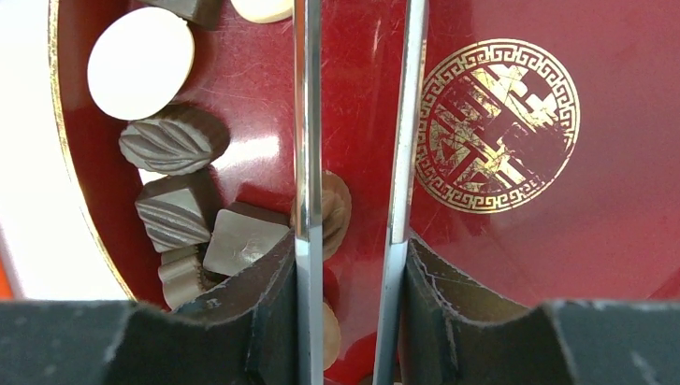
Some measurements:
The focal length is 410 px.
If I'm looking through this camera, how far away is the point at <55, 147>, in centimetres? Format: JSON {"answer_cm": 16.0}
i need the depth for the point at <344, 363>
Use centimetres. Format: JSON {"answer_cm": 19.5}
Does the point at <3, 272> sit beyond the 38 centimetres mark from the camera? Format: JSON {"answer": false}
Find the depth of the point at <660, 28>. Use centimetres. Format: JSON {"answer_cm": 14.3}
